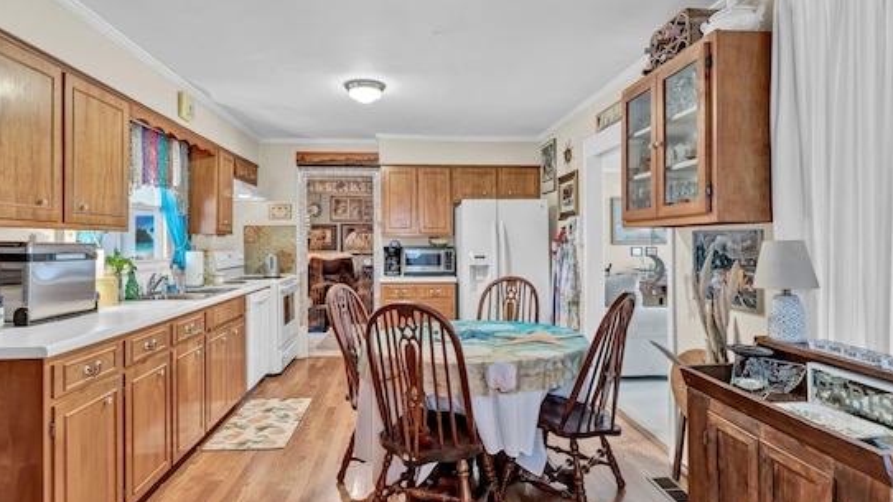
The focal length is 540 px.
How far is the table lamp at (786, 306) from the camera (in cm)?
191.0
